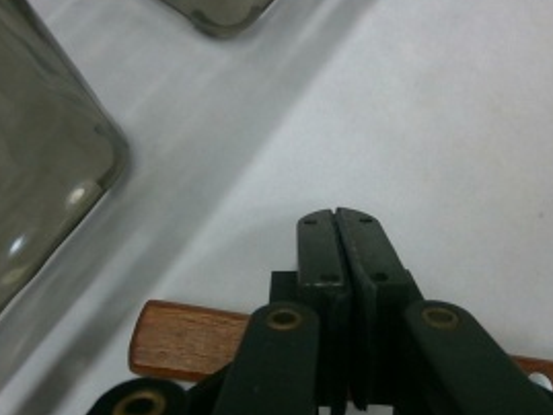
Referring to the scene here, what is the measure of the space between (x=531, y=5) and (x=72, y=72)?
0.422ft

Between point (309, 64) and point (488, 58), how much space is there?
52mm

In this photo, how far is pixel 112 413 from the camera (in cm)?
5.4

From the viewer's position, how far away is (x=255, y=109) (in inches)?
4.74

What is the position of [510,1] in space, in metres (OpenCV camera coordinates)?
(0.070, -0.062, 0.131)

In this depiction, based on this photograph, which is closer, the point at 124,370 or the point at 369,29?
the point at 124,370

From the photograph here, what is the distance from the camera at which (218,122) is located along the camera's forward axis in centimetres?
11.9

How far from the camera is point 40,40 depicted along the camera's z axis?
0.223 ft

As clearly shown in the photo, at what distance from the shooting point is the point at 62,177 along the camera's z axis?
93 mm

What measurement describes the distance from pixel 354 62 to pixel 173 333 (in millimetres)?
86

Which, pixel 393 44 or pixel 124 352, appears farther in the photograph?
pixel 393 44

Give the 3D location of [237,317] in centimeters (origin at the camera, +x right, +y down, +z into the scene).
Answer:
(-0.8, 2.3, 9.2)

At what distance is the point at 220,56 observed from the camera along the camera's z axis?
0.406 feet

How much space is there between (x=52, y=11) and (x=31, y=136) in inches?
2.65

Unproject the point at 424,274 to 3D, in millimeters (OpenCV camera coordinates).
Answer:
(38, 17, 111)

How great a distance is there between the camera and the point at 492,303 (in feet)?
0.360

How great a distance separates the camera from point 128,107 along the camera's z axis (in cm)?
11.9

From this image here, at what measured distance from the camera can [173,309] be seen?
0.103 meters

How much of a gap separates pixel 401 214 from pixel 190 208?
54mm

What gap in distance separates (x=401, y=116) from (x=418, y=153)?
0.011 m

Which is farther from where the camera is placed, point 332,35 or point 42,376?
point 332,35
